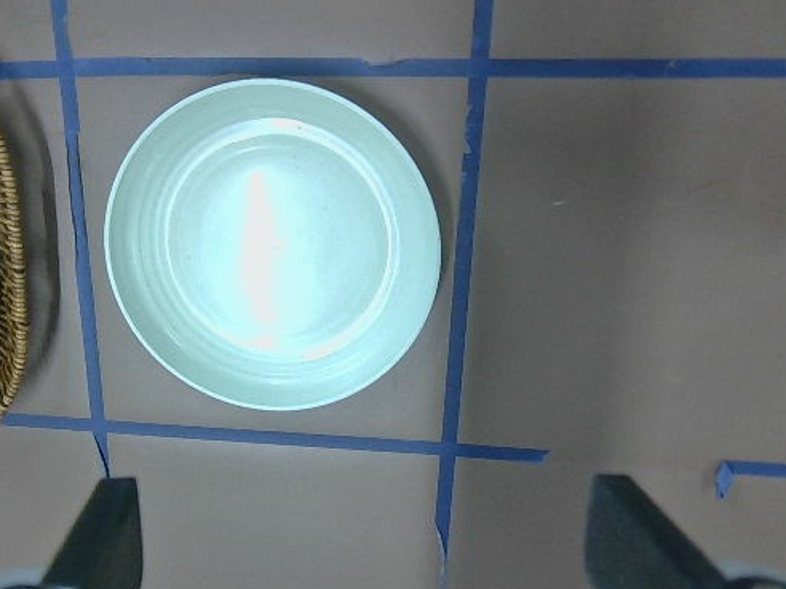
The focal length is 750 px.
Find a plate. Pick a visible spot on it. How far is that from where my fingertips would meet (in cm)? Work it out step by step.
Where the fingertips would meet: pixel (361, 495), depth ≈ 15.9 cm
Plate: pixel (272, 243), depth ≈ 44.8 cm
Forward = object depth - fingertip depth = 44.8 - 15.9 = 28.9 cm
Right of the fingertips ≈ -3.3 cm
Down from the fingertips ≈ -8.1 cm
Total distance = √(forward² + right² + down²) = √(28.9² + (-3.3)² + (-8.1)²) = 30.2 cm
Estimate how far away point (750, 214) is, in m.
0.413
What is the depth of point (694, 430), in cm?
45.7
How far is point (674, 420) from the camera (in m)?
0.457
